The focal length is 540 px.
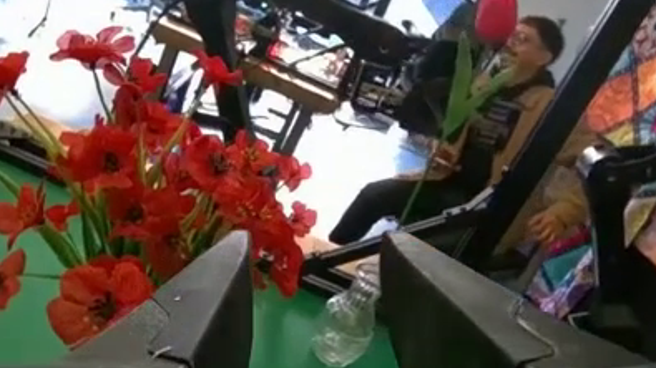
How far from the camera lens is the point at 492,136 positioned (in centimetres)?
63.0

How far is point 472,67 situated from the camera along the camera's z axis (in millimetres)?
609

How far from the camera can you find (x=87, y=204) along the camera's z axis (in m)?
0.250

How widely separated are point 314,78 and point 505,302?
213.8 centimetres

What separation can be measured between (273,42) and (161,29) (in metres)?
0.427

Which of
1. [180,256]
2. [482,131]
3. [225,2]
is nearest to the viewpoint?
[180,256]

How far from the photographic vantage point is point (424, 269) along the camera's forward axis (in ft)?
0.289

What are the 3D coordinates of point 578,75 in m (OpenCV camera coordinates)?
(0.310, -0.137, 0.701)

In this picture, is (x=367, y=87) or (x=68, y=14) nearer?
(x=367, y=87)

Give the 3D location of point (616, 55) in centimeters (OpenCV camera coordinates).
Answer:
(34.9, -15.8, 68.9)

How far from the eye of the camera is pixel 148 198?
264 millimetres

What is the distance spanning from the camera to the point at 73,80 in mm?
3213

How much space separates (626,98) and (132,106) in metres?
3.361

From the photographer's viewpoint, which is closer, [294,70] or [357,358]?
[357,358]

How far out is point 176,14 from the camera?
6.835 feet

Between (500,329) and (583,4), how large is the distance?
212.11 inches

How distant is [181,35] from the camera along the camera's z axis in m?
1.949

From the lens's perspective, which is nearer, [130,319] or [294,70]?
[130,319]

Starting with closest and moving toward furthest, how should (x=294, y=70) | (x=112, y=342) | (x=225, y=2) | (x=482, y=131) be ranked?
(x=112, y=342) < (x=482, y=131) < (x=225, y=2) < (x=294, y=70)

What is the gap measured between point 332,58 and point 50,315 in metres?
2.190

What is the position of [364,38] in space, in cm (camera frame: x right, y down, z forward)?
(4.5, -18.5, 68.7)

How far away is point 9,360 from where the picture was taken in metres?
0.488
